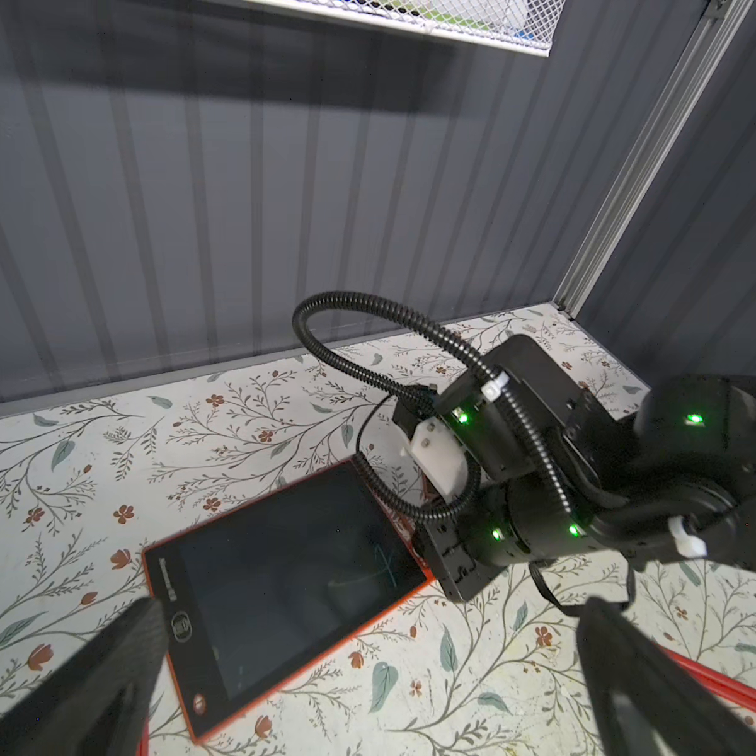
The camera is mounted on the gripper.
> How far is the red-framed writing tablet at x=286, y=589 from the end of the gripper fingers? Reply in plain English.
Distance from the fingertips to the red-framed writing tablet at x=286, y=589: 29.7 centimeters.
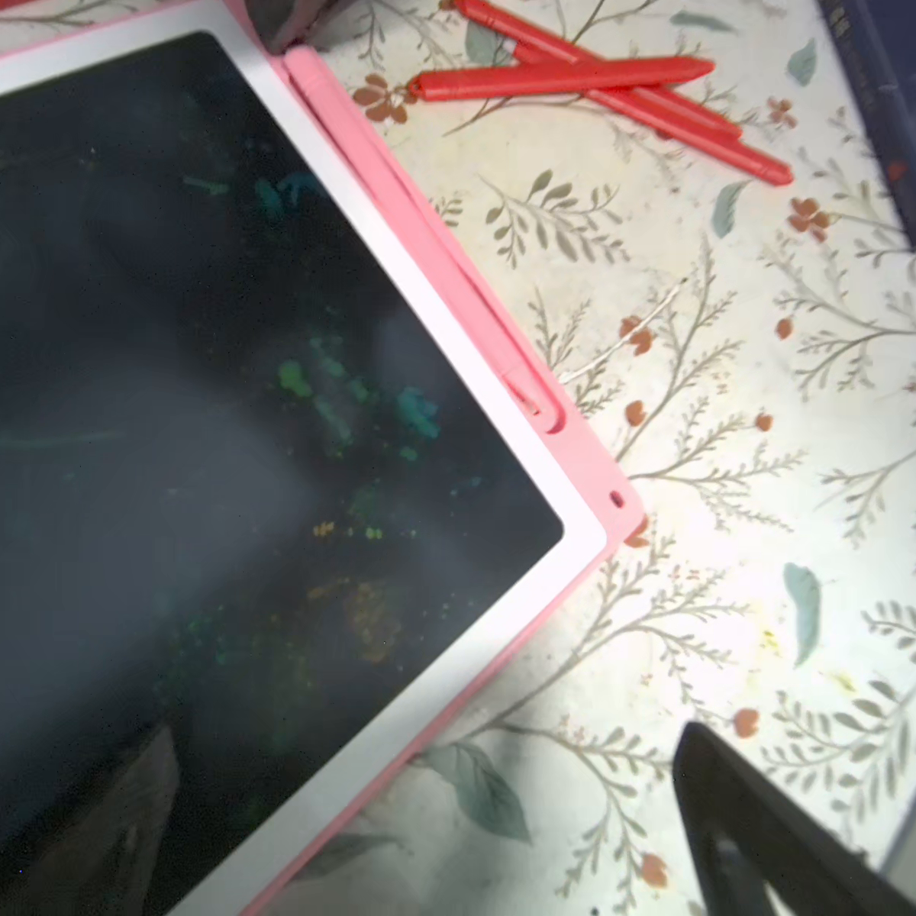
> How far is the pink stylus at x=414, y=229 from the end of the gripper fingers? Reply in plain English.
Distance from the fingertips to the pink stylus at x=414, y=229: 12.2 centimeters.
